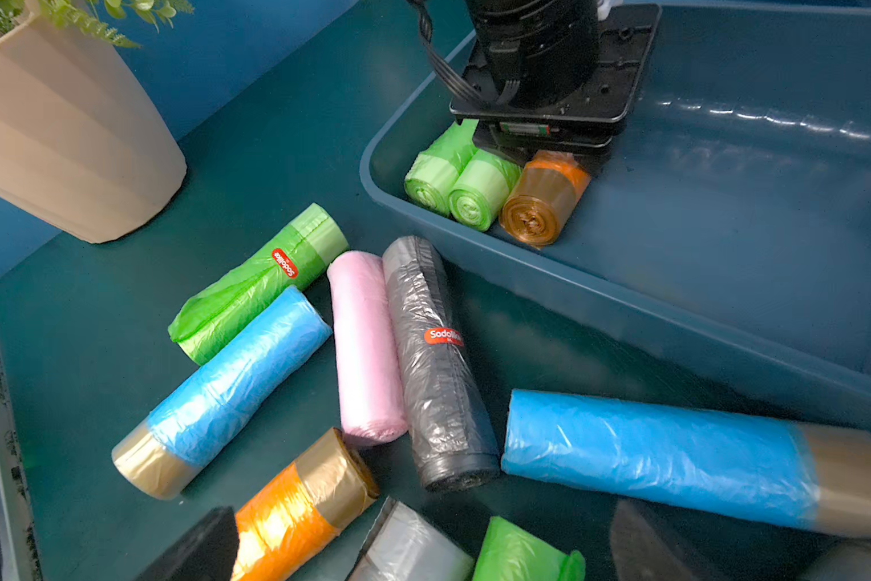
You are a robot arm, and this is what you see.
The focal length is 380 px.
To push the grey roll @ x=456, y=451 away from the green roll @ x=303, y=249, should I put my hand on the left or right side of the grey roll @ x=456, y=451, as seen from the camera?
left
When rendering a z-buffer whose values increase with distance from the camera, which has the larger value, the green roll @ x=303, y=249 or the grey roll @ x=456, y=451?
the green roll
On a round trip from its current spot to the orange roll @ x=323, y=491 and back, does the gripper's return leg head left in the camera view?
no
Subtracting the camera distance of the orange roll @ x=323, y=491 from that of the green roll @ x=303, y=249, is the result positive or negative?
positive
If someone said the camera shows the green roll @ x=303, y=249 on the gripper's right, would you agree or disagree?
disagree
